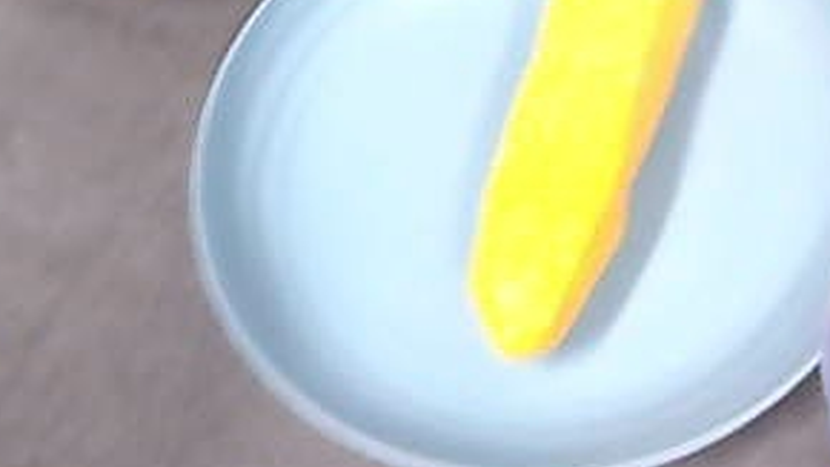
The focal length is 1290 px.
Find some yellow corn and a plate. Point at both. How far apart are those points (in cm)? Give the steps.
Yellow corn: pixel (625, 4), depth ≈ 35.8 cm
Plate: pixel (362, 90), depth ≈ 40.8 cm
Offset across the image ≈ 7.8 cm
Depth offset = 40.8 − 35.8 = 5.0 cm
Straight-line distance = √(offset across the image² + depth offset²) = √(7.8² + 5.0²) = 9.3 cm
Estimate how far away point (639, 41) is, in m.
0.35
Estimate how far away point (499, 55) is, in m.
0.40
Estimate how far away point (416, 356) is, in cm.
35.6
